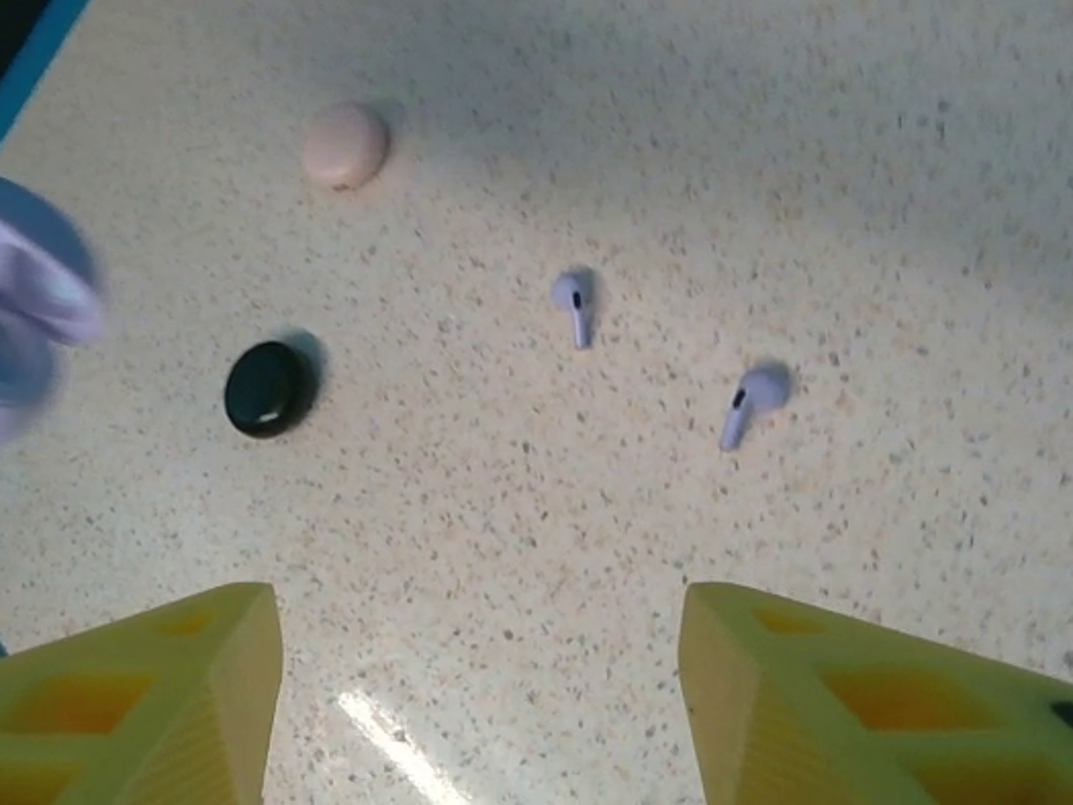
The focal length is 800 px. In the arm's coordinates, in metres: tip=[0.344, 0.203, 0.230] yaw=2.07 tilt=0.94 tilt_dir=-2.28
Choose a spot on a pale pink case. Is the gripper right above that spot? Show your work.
Pale pink case: pixel (346, 146)
Going straight down, the gripper lands at: (758, 641)
Offset right in the image ≈ -0.167 m
Offset up in the image ≈ 0.241 m
Image right, in the arm's axes = (cos(yaw), sin(yaw)) = (cos(2.07), sin(2.07)) = (-0.479, 0.878)
Image up, in the arm's axes = (-sin(yaw), cos(yaw)) = (-0.878, -0.479)
Move = offset right * image right + offset up * image up = -0.167 * (-0.479, 0.878) + 0.241 * (-0.878, -0.479) = (-0.132, -0.262) m
New position = tip + move = (0.344, 0.203) + (-0.132, -0.262) = (0.212, -0.059) m
Distance to move = sqrt((-0.132)^2 + (-0.262)^2) = 0.293 m
Lined up (within 0.02 m)? 0.293 >= 0.02, so no
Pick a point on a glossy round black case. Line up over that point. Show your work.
Glossy round black case: pixel (264, 389)
Going straight down, the gripper lands at: (758, 641)
Offset right in the image ≈ -0.210 m
Offset up in the image ≈ 0.118 m
Image right, in the arm's axes = (cos(yaw), sin(yaw)) = (cos(2.07), sin(2.07)) = (-0.479, 0.878)
Image up, in the arm's axes = (-sin(yaw), cos(yaw)) = (-0.878, -0.479)
Move = offset right * image right + offset up * image up = -0.210 * (-0.479, 0.878) + 0.118 * (-0.878, -0.479) = (-0.003, -0.241) m
New position = tip + move = (0.344, 0.203) + (-0.003, -0.241) = (0.341, -0.038) m
Distance to move = sqrt((-0.003)^2 + (-0.241)^2) = 0.241 m
Lined up before moving (within 0.02 m)? 0.241 >= 0.02, so no
